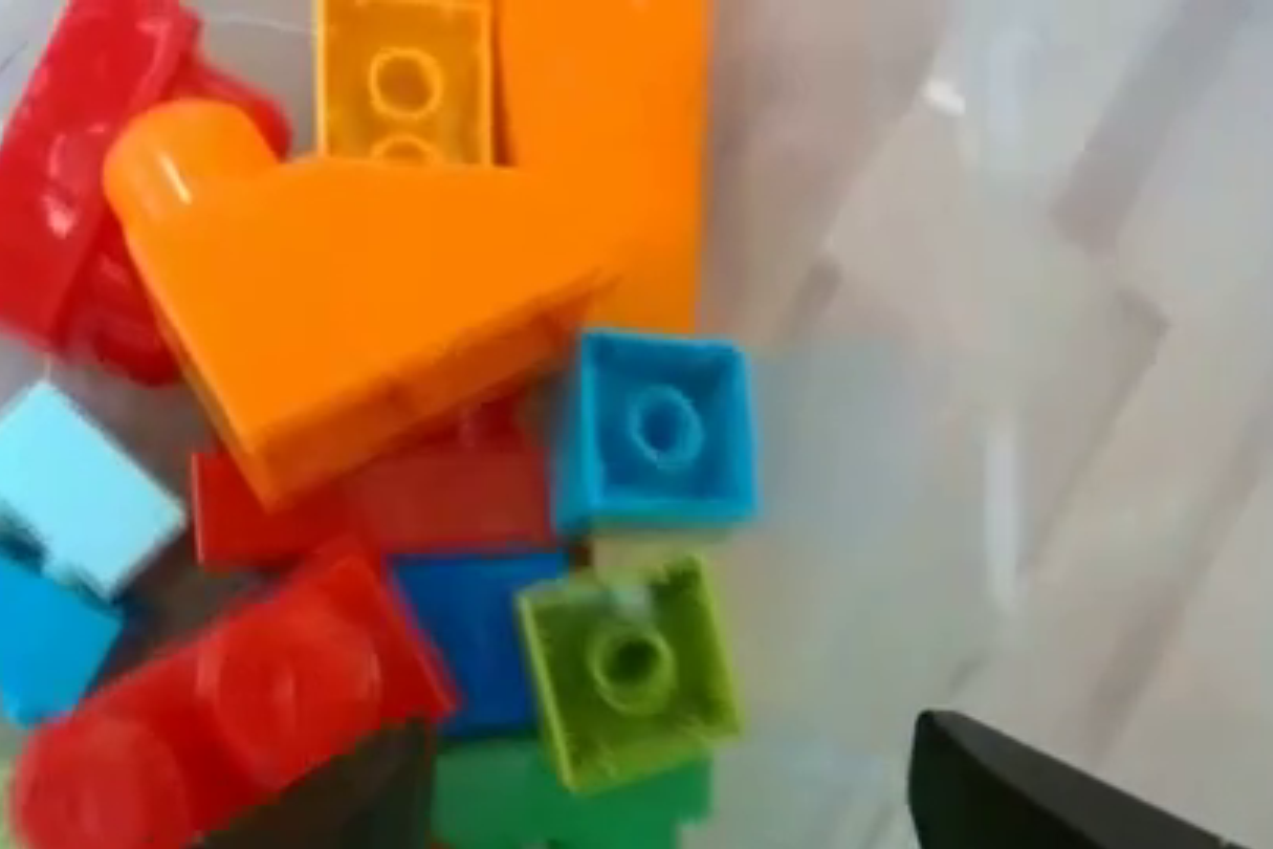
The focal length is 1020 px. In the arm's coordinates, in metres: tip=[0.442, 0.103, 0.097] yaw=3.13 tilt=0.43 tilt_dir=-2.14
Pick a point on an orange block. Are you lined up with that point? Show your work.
Orange block: at (375, 287)
Going straight down, the gripper lands at: (569, 696)
Offset right in the image ≈ -0.032 m
Offset up in the image ≈ 0.063 m
Image right, in the arm's axes = (cos(yaw), sin(yaw)) = (cos(3.13), sin(3.13)) = (-1.000, 0.012)
Image up, in the arm's axes = (-sin(yaw), cos(yaw)) = (-0.012, -1.000)
Move = offset right · image right + offset up · image up = -0.032 · (-1.000, 0.012) + 0.063 · (-0.012, -1.000) = (0.031, -0.063) m
Target = tip + move = (0.442, 0.103) + (0.031, -0.063) = (0.473, 0.040) m
Length of the move = √(0.031² + (-0.063)²) = 0.070 m
Lined up (within 0.02 m)? 0.070 ≥ 0.02, so no
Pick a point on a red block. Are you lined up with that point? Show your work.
Red block: at (312, 671)
Going straight down, the gripper lands at: (569, 696)
Offset right in the image ≈ -0.040 m
Offset up in the image ≈ 0.006 m
Image right, in the arm's axes = (cos(yaw), sin(yaw)) = (cos(3.13), sin(3.13)) = (-1.000, 0.012)
Image up, in the arm's axes = (-sin(yaw), cos(yaw)) = (-0.012, -1.000)
Move = offset right · image right + offset up · image up = -0.040 · (-1.000, 0.012) + 0.006 · (-0.012, -1.000) = (0.040, -0.006) m
Target = tip + move = (0.442, 0.103) + (0.040, -0.006) = (0.482, 0.097) m
Length of the move = √(0.040² + (-0.006)²) = 0.040 m
Lined up (within 0.02 m)? 0.040 ≥ 0.02, so no
